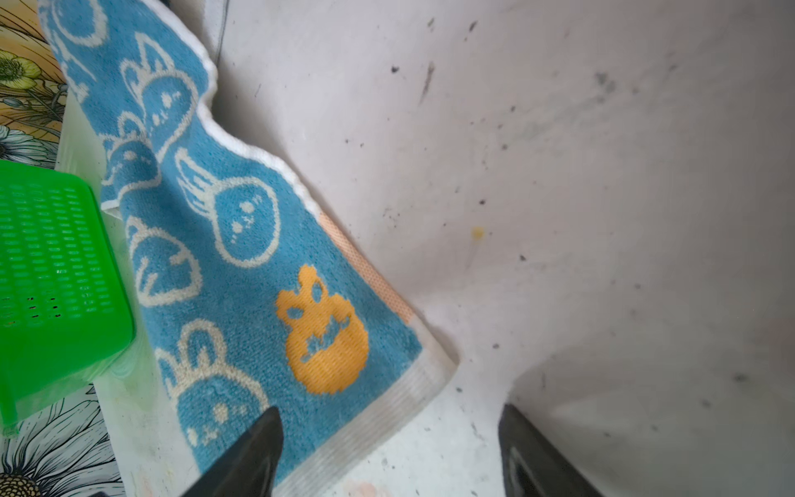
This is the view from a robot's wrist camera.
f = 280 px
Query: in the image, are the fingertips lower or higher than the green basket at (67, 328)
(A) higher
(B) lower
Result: (B) lower
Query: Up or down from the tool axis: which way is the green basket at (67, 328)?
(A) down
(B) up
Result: (A) down
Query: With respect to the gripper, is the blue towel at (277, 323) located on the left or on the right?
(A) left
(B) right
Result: (A) left
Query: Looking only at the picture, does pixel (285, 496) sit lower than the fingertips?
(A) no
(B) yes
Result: (B) yes
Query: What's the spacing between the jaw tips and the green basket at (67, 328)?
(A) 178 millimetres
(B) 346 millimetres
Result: (B) 346 millimetres
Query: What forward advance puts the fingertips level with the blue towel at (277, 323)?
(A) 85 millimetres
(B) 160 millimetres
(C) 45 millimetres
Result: (C) 45 millimetres
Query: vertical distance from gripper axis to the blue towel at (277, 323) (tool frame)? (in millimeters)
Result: 4 millimetres up
